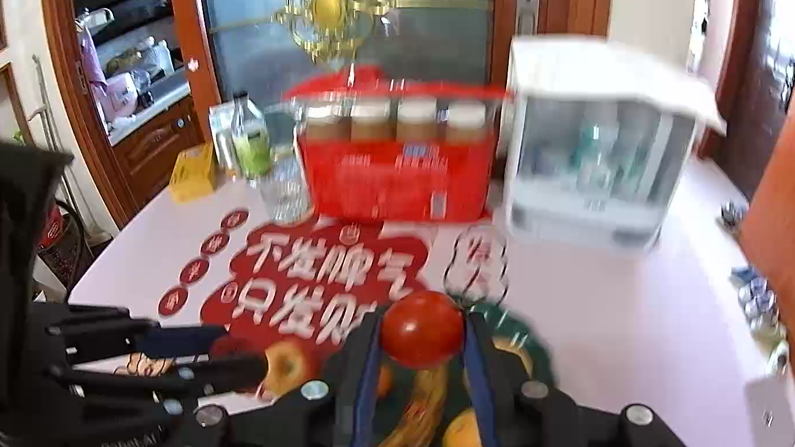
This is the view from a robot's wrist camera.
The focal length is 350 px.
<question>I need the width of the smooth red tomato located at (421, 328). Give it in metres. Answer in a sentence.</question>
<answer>Side to side, the width of the smooth red tomato located at (421, 328) is about 0.028 metres.</answer>
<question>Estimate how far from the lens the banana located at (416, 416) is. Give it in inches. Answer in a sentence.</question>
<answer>The estimated depth of the banana located at (416, 416) from the camera is 11.8 inches.</answer>
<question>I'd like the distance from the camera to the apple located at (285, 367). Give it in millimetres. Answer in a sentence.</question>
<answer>The z-distance from the camera to the apple located at (285, 367) is 327 millimetres.</answer>
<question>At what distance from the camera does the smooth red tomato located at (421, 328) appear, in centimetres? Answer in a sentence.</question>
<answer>The smooth red tomato located at (421, 328) appears at a camera distance of 10.7 centimetres.</answer>
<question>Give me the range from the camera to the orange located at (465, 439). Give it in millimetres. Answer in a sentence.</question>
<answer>Relative to the camera, the orange located at (465, 439) sits at a depth of 273 millimetres.</answer>
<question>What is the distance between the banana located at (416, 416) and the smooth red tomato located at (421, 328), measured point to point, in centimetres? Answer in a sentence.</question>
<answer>The real-world distance between the banana located at (416, 416) and the smooth red tomato located at (421, 328) is approximately 24.2 centimetres.</answer>
